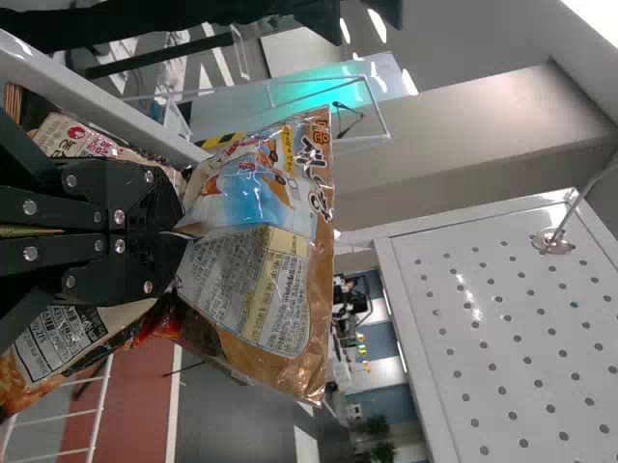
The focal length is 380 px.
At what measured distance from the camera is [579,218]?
0.325 meters

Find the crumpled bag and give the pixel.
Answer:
(261, 242)

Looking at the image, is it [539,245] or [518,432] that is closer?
[518,432]

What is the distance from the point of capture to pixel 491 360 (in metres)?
0.274

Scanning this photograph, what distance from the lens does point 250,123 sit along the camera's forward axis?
2341 mm

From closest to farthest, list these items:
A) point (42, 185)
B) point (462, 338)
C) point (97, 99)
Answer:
point (42, 185)
point (97, 99)
point (462, 338)

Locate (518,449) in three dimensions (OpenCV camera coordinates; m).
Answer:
(0.129, 0.140, 0.238)

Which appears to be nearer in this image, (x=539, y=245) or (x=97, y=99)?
(x=97, y=99)

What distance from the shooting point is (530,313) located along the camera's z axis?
0.948 ft

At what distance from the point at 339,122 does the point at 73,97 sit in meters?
2.093

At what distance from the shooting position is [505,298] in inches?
11.77

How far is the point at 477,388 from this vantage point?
0.866 feet

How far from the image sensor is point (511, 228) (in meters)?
0.337

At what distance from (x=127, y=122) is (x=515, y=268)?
0.307m

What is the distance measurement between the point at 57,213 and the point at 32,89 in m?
0.143

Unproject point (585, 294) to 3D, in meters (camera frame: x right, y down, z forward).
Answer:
(0.210, 0.051, 0.290)

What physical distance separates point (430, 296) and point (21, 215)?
0.281 metres

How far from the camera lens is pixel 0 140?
10.1cm
